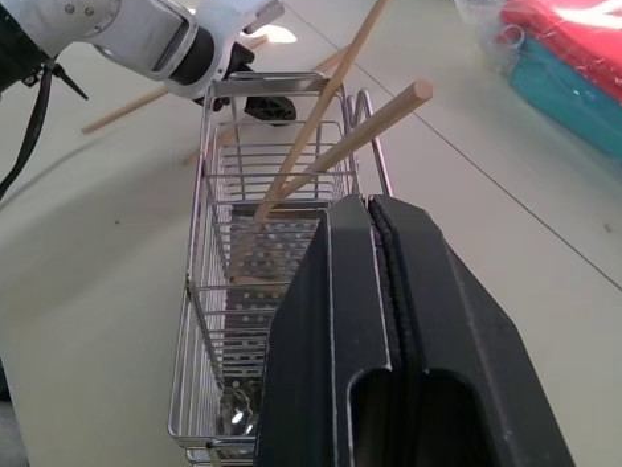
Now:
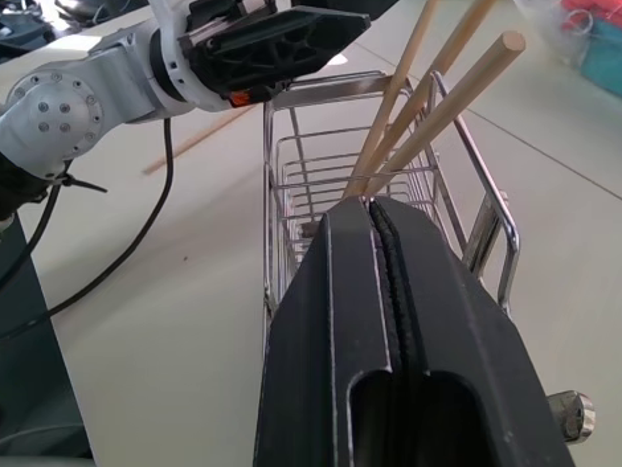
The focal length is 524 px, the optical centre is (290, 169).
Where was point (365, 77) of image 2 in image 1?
[305, 77]
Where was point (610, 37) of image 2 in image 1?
[537, 55]
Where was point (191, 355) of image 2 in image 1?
[113, 316]
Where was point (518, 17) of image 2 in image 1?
[459, 23]
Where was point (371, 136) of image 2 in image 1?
[303, 133]
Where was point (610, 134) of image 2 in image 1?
[523, 145]
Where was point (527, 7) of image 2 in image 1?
[468, 14]
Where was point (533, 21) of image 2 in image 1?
[473, 29]
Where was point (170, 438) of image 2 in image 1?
[86, 393]
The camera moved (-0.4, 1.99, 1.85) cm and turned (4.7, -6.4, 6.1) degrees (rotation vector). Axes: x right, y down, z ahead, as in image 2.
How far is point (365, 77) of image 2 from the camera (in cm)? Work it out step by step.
Match in image 1: (305, 77)
Lens distortion: small
With the camera's turn undone = (305, 77) rotated by (-4.7, 6.4, -6.1) degrees = (356, 116)
Parallax in y = 116 - 77 = 39 px
Pixels from centre = 116 - 169 = -53 px
Depth = (focal length * move down - pixels from centre * move ahead) / parallax = (524 * 1.99 - (-53) * 1.85) / 39 = (1042.76 - (-98.05)) / 39 = 1140.81 / 39 = 29.3 cm
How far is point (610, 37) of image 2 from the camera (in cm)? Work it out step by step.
Match in image 1: (537, 55)
Lens distortion: small
With the camera's turn undone = (537, 55) rotated by (-4.7, 6.4, -6.1) degrees = (596, 64)
Parallax in y = 64 - 37 = 27 px
Pixels from centre = 64 - 169 = -105 px
Depth = (focal length * move down - pixels from centre * move ahead) / parallax = (524 * 1.99 - (-105) * 1.85) / 27 = (1042.76 - (-194.25)) / 27 = 1237.01 / 27 = 45.8 cm
